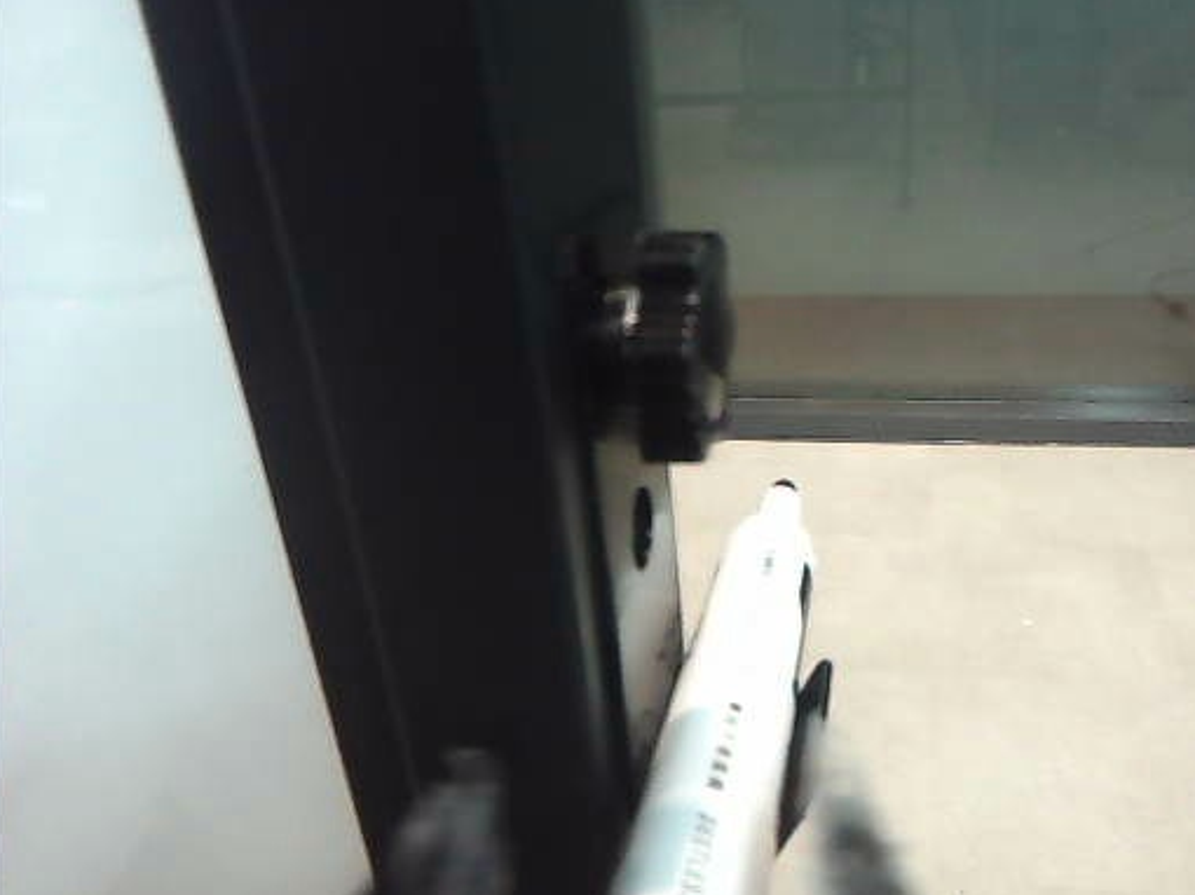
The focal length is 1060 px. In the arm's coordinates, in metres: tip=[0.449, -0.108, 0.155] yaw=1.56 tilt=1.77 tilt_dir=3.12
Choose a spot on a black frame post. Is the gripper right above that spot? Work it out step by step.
Black frame post: pixel (390, 340)
Going straight down, the gripper lands at: (656, 855)
Gap right in the picture: about -0.019 m
Gap up in the picture: about 0.005 m
Picture right, in the arm's axes = (cos(yaw), sin(yaw)) = (cos(1.56), sin(1.56)) = (0.011, 1.000)
Picture up, in the arm's axes = (-sin(yaw), cos(yaw)) = (-1.000, 0.011)
Move = gap right * picture right + gap up * picture up = -0.019 * (0.011, 1.000) + 0.005 * (-1.000, 0.011) = (-0.005, -0.019) m
Goal = tip + move = (0.449, -0.108) + (-0.005, -0.019) = (0.444, -0.127) m
Distance to move = sqrt((-0.005)^2 + (-0.019)^2) = 0.01965 m
Lined up (within 0.02 m)? 0.01965 < 0.02, so yes
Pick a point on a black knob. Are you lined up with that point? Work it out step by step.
Black knob: pixel (657, 336)
Going straight down, the gripper lands at: (656, 855)
Gap right in the picture: about 0.002 m
Gap up in the picture: about 0.012 m
Picture right, in the arm's axes = (cos(yaw), sin(yaw)) = (cos(1.56), sin(1.56)) = (0.011, 1.000)
Picture up, in the arm's axes = (-sin(yaw), cos(yaw)) = (-1.000, 0.011)
Move = gap right * picture right + gap up * picture up = 0.002 * (0.011, 1.000) + 0.012 * (-1.000, 0.011) = (-0.012, 0.002) m
Goal = tip + move = (0.449, -0.108) + (-0.012, 0.002) = (0.437, -0.106) m
Distance to move = sqrt((-0.012)^2 + 0.002^2) = 0.012 m
Lined up (within 0.02 m)? 0.012 < 0.02, so yes
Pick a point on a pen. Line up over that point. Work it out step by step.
Pen: pixel (720, 748)
Going straight down, the gripper lands at: (656, 855)
Gap right in the picture: about 0.006 m
Gap up in the picture: about 0.014 m
Picture right, in the arm's axes = (cos(yaw), sin(yaw)) = (cos(1.56), sin(1.56)) = (0.011, 1.000)
Picture up, in the arm's axes = (-sin(yaw), cos(yaw)) = (-1.000, 0.011)
Move = gap right * picture right + gap up * picture up = 0.006 * (0.011, 1.000) + 0.014 * (-1.000, 0.011) = (-0.014, 0.006) m
Goal = tip + move = (0.449, -0.108) + (-0.014, 0.006) = (0.435, -0.102) m
Distance to move = sqrt((-0.014)^2 + 0.006^2) = 0.015 m
Already lined up (within 0.02 m)? 0.015 < 0.02, so yes
